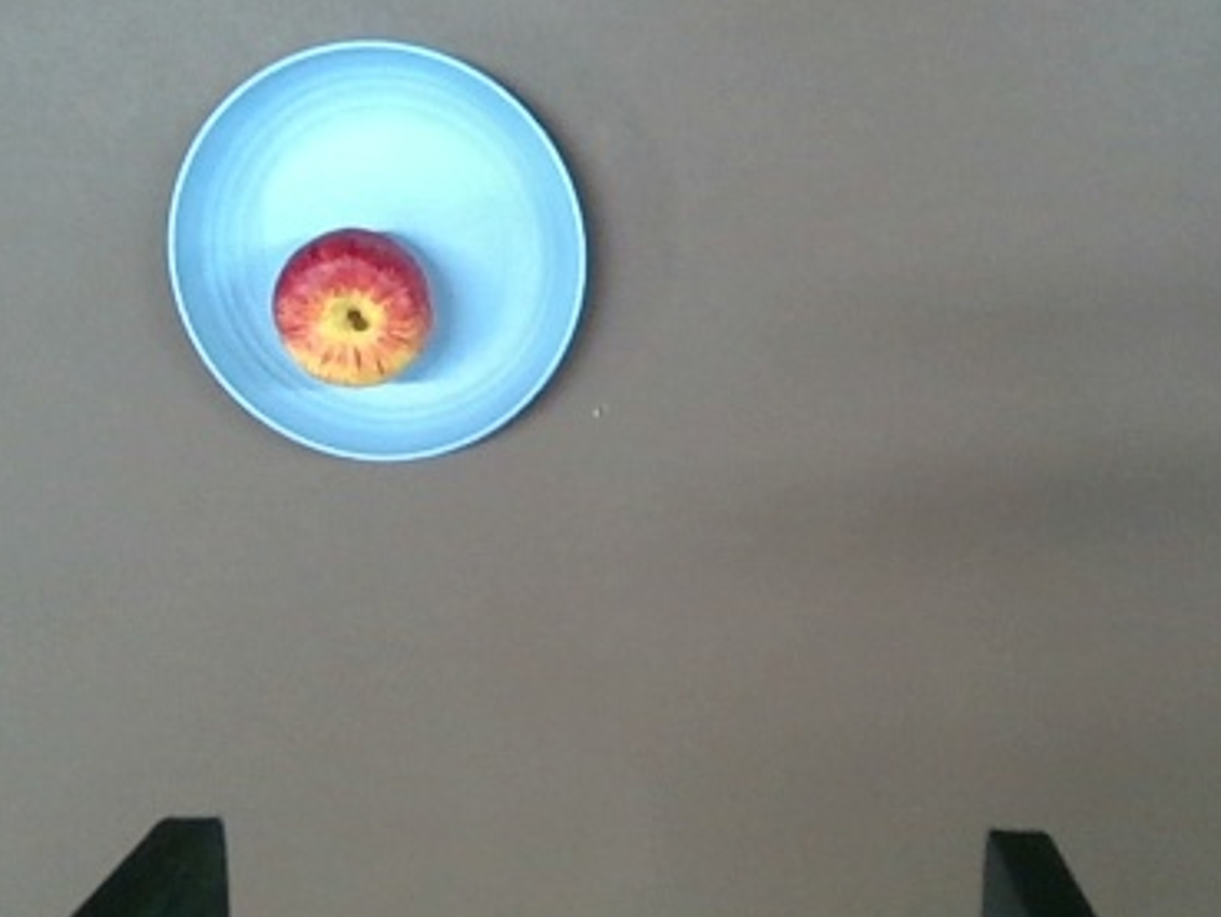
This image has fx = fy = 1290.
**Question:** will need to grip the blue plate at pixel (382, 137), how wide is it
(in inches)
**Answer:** 7.8in

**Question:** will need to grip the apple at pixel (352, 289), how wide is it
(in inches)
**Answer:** 2.7in

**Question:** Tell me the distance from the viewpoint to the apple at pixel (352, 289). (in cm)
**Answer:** 57.2cm

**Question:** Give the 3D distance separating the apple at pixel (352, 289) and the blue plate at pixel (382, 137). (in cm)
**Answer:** 8.9cm

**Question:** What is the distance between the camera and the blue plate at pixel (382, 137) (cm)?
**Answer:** 61.5cm

